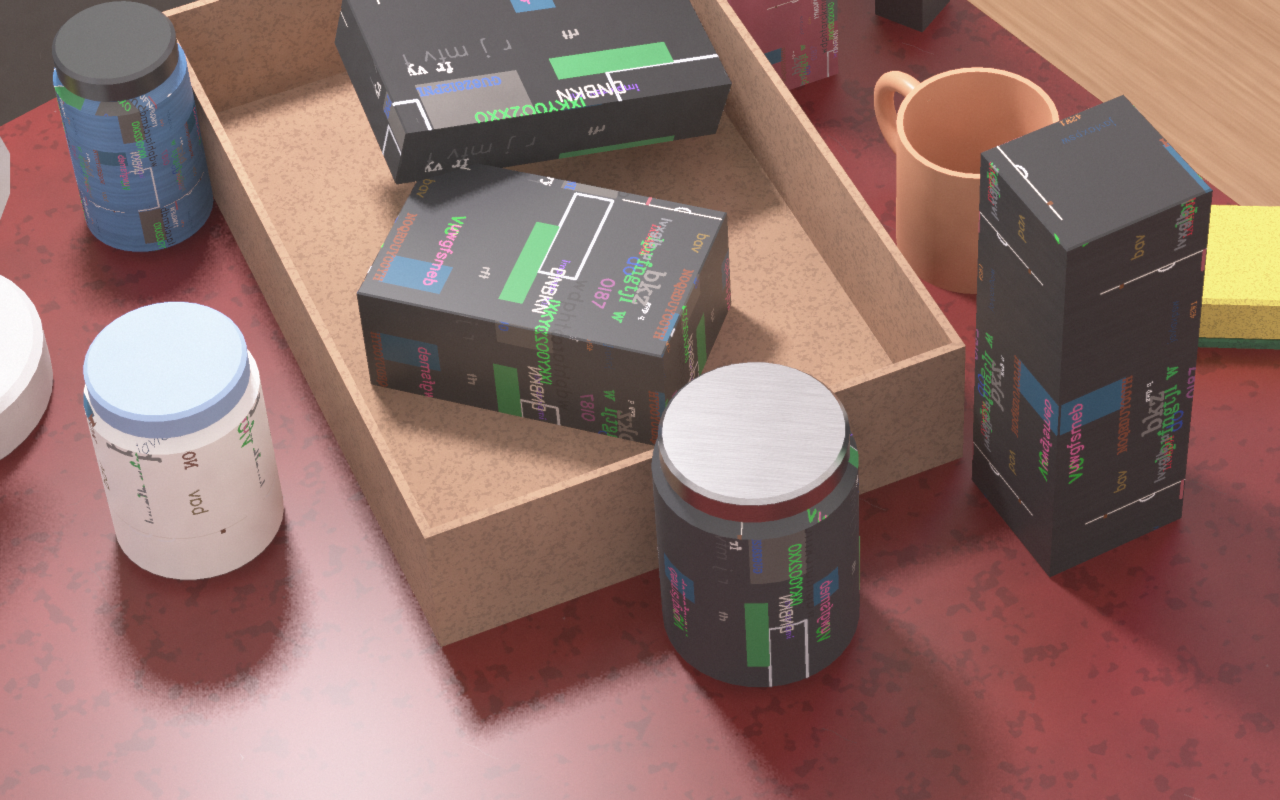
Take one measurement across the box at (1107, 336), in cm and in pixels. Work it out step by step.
Actual size: about 9.7 cm
Endpoints: (976, 332), (1198, 339)
Size in pixels = sqrt((1198 - 976)^2 + (339 - 332)^2) = 222 px
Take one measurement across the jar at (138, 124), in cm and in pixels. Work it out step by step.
Actual size: about 6.3 cm
Endpoints: (67, 139), (196, 113)
Size in pixels = sqrt((196 - 67)^2 + (139 - 113)^2) = 132 px
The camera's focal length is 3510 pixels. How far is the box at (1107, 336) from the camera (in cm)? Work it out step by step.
Depth = focal length * actual size / size in pixels = 3510 * 9.7 / 222 = 153.4 cm
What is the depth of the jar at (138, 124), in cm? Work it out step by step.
Depth = focal length * actual size / size in pixels = 3510 * 6.3 / 132 = 167.5 cm
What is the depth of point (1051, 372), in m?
1.484
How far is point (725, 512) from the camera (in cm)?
145.7
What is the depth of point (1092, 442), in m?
1.521
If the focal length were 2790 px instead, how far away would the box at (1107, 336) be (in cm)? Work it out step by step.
Depth = focal length * actual size / size in pixels = 2790 * 9.7 / 222 = 121.9 cm
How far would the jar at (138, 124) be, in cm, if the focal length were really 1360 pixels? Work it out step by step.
Depth = focal length * actual size / size in pixels = 1360 * 6.3 / 132 = 64.9 cm
